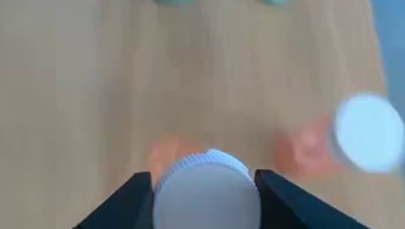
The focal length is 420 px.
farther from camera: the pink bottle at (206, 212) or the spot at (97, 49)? The spot at (97, 49) is farther.
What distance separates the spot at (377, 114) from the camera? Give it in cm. 14.8 cm or so.
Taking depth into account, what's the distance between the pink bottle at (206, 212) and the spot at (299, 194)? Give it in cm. It's about 2.1 cm.
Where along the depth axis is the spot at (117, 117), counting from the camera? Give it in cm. 19.0 cm.
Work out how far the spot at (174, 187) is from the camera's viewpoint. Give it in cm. The spot at (174, 187) sits about 9.6 cm away.
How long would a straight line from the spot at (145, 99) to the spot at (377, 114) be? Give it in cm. Around 9.8 cm, point to point.
